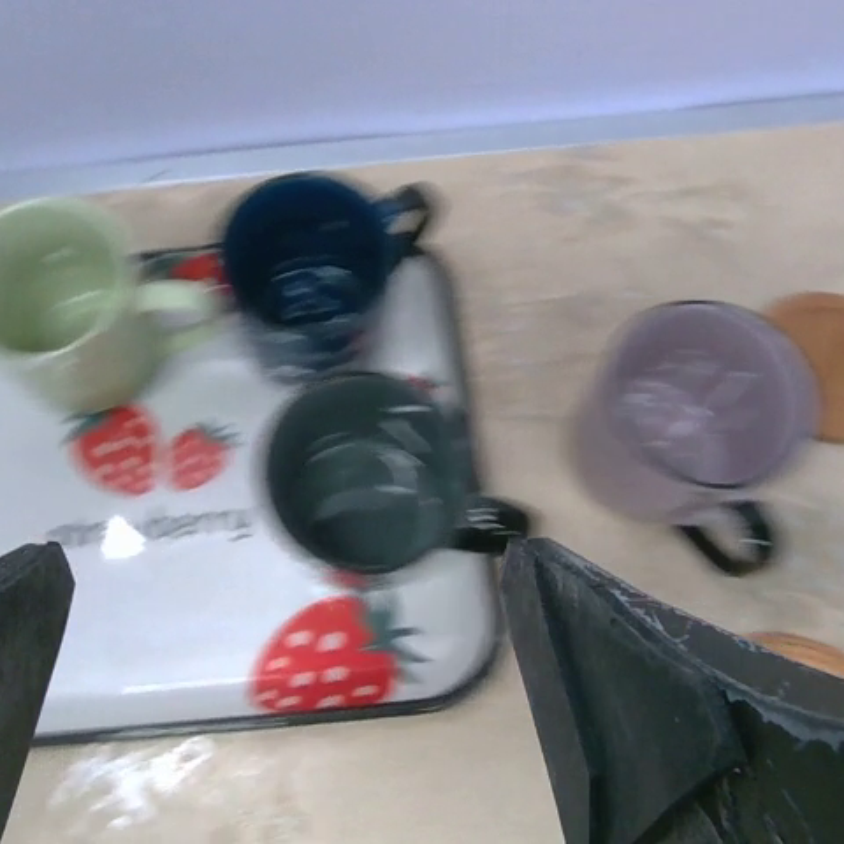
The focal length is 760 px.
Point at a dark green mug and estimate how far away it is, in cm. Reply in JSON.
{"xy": [375, 502], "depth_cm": 39.6}
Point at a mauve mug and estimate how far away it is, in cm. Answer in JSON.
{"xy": [697, 417], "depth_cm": 40.9}
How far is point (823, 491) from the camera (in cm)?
39.9
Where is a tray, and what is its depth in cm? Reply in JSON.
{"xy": [210, 614], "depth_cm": 38.8}
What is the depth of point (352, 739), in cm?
36.9
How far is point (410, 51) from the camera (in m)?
0.443
